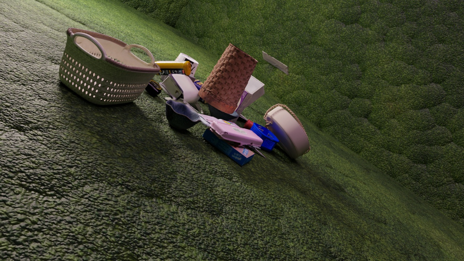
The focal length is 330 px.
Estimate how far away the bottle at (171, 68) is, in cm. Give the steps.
Opposite edges: (155, 63), (191, 63)
Physical span across the line of sight ≈ 13.4 cm
Apparent span = 191 − 155 = 36 px
Distance from the camera = focal length × physical span / apparent span = 330 × 13.4 / 36 = 122.8 cm
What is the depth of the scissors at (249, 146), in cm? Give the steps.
Opposite edges: (227, 141), (266, 157)
Physical span across the line of sight ≈ 14.7 cm
Apparent span = √((266 − 227)² + (157 − 141)²) = 42 px
Distance from the camera = focal length × physical span / apparent span = 330 × 14.7 / 42 = 115.5 cm
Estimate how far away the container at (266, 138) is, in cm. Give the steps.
Opposite edges: (250, 128), (275, 146)
Physical span across the line of sight ≈ 11.7 cm
Apparent span = √((275 − 250)² + (146 − 128)²) = 31 px
Distance from the camera = focal length × physical span / apparent span = 330 × 11.7 / 31 = 124.5 cm
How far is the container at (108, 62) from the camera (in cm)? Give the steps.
Opposite edges: (65, 43), (159, 71)
Physical span across the line of sight ≈ 24.8 cm
Apparent span = √((159 − 65)² + (71 − 43)²) = 98 px
Distance from the camera = focal length × physical span / apparent span = 330 × 24.8 / 98 = 83.5 cm
